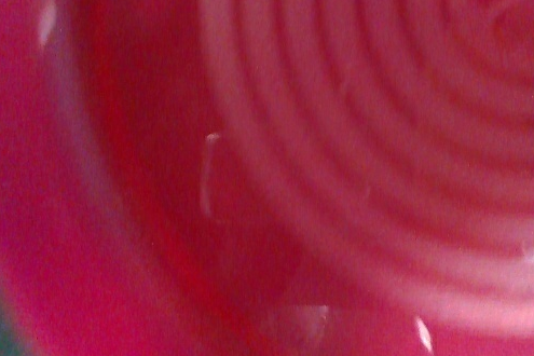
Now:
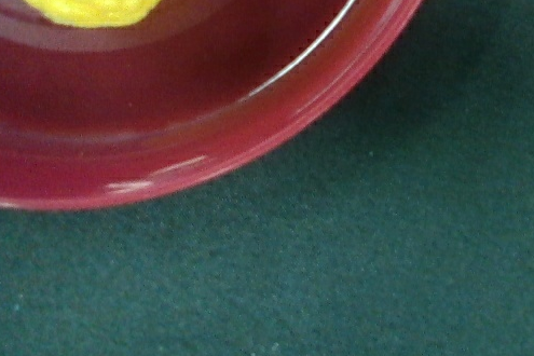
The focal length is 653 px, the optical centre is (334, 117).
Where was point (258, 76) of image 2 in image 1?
out of view
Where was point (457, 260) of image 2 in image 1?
out of view
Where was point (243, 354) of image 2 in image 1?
out of view
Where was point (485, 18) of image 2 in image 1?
out of view
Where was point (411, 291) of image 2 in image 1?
out of view
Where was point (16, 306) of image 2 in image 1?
out of view
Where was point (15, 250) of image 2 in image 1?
out of view
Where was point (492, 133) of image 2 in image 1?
out of view
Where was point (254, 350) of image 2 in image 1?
out of view
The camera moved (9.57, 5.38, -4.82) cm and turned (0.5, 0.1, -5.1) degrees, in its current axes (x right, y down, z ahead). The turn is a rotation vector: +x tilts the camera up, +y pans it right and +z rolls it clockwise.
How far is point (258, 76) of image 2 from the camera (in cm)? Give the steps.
Match in image 1: out of view, so can't triangulate
Estimated depth ≈ 15.4 cm
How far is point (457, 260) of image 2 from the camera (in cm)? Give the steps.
Match in image 1: out of view, so can't triangulate
Estimated depth ≈ 15.8 cm
